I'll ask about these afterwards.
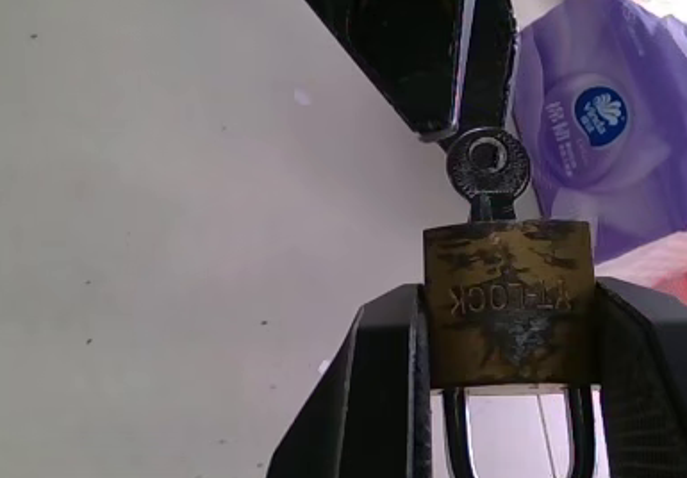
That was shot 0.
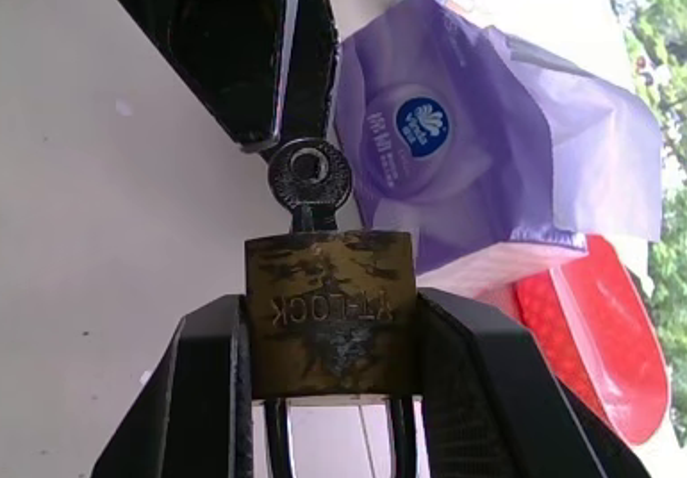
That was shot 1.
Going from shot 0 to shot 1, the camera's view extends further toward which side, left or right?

Right.

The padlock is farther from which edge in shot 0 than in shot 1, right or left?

Left.

